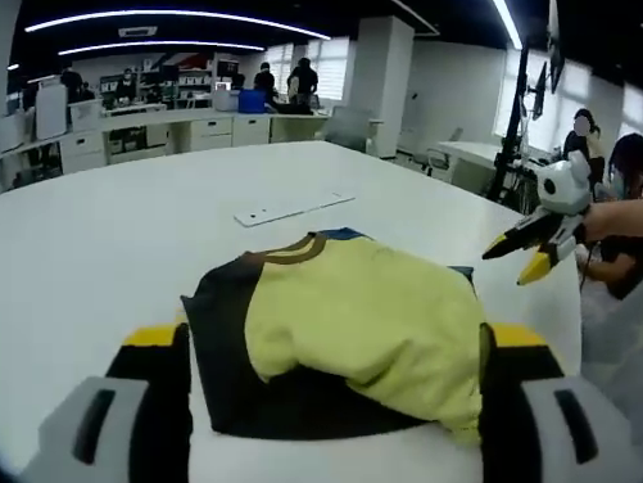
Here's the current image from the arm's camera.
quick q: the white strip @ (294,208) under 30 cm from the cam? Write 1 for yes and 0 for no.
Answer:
0
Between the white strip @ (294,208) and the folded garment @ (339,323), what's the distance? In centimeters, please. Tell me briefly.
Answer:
It comes to 31.7 cm.
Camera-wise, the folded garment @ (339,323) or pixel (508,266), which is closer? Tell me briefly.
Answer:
The folded garment @ (339,323), I think.
